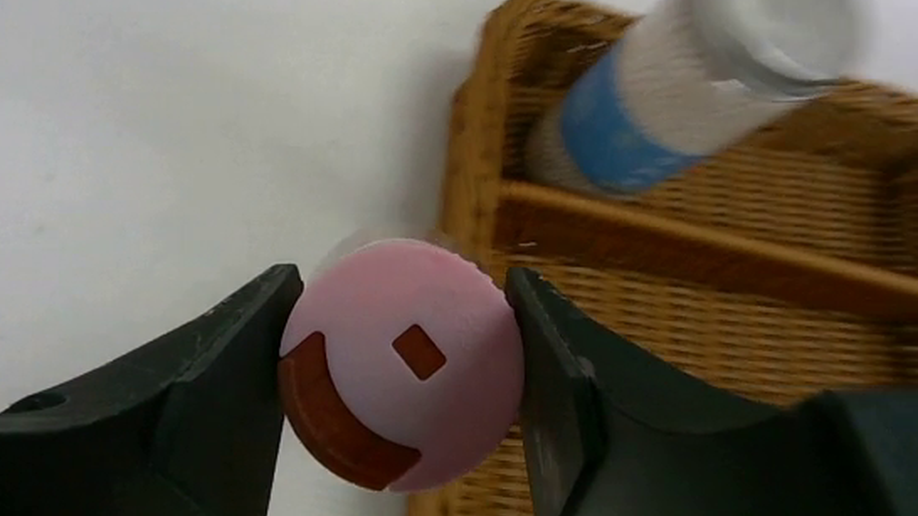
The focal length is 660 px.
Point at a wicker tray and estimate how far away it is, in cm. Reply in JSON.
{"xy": [796, 268], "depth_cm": 29.8}
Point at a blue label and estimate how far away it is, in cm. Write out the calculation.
Position in the image: (609, 148)
Opposite edges: (578, 81), (655, 184)
Size in the image = sqrt((655 - 578)^2 + (184 - 81)^2) = 129 px
Real size ≈ 5.4 cm
Distance = focal length * real size / size in the image = 660 * 5.4 / 129 = 27.6 cm
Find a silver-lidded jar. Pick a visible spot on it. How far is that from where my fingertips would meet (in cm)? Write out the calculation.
Where the fingertips would meet: at (402, 282), depth ≈ 14.9 cm
Silver-lidded jar: at (759, 31), depth ≈ 20.2 cm
Ahead = object depth - fingertip depth = 20.2 - 14.9 = 5.3 cm
Right of the fingertips ≈ 10.9 cm
Down from the fingertips ≈ -7.2 cm
Distance = sqrt(ahead^2 + right^2 + down^2) = sqrt(5.3^2 + 10.9^2 + (-7.2)^2) = 14.1 cm
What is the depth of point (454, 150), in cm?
31.6
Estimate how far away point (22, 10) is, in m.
0.31
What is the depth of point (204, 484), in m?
0.09
